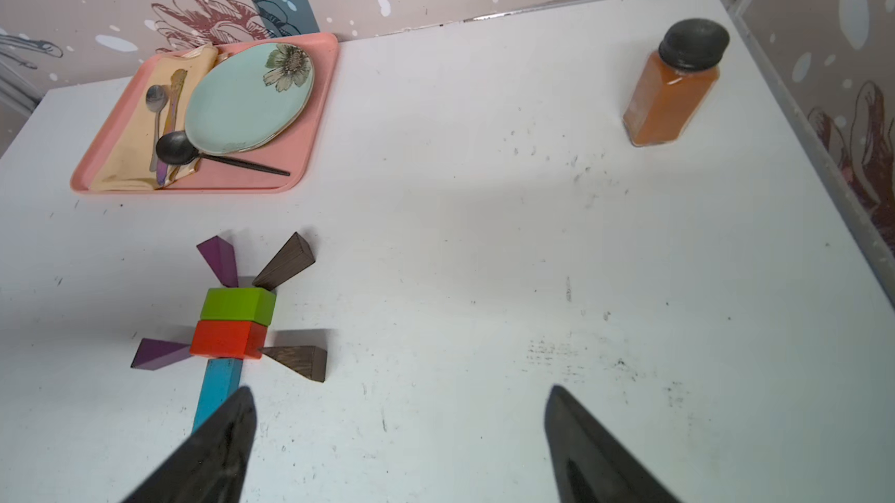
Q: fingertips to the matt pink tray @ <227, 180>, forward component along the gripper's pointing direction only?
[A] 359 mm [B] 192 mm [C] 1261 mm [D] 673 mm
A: A
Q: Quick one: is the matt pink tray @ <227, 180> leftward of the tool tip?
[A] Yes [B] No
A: A
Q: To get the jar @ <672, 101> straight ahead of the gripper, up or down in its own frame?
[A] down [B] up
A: B
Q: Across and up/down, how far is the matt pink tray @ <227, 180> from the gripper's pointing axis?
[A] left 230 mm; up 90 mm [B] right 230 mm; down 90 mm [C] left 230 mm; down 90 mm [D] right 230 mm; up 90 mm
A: C
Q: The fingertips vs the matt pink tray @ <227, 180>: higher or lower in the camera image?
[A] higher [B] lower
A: B
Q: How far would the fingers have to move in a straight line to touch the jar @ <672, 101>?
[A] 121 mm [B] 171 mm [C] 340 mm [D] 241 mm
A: C
